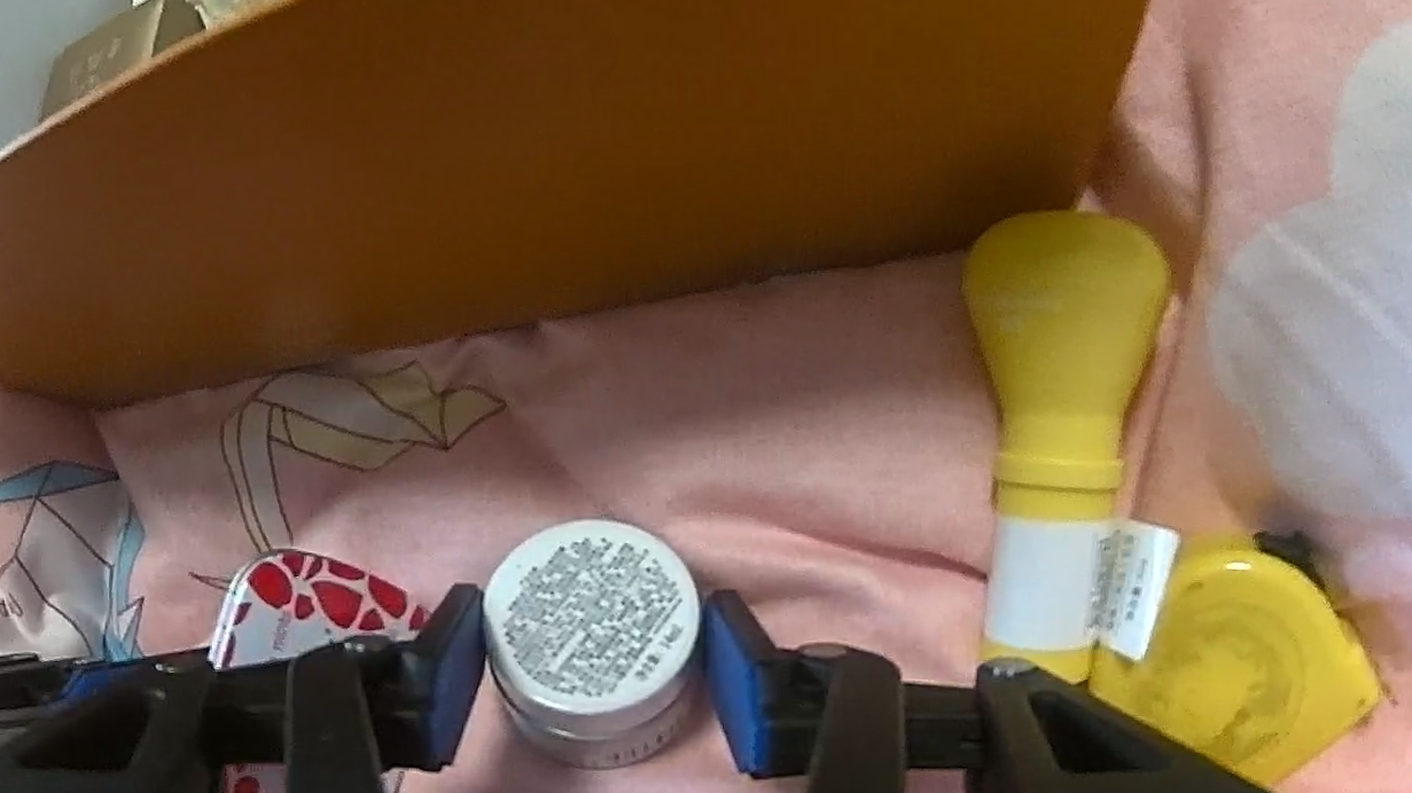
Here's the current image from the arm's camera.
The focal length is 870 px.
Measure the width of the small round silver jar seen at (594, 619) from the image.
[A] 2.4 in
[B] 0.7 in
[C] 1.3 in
[C]
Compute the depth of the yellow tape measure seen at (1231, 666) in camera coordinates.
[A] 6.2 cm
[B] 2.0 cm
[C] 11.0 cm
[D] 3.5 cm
[C]
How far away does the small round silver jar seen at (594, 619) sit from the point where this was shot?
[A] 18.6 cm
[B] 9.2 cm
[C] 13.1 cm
[C]
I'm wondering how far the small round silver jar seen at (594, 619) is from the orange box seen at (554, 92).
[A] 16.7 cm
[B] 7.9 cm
[B]
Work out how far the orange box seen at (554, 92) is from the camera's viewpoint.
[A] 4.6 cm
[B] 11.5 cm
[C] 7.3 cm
[B]
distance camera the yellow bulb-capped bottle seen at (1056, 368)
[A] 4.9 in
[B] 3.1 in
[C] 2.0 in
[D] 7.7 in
[A]
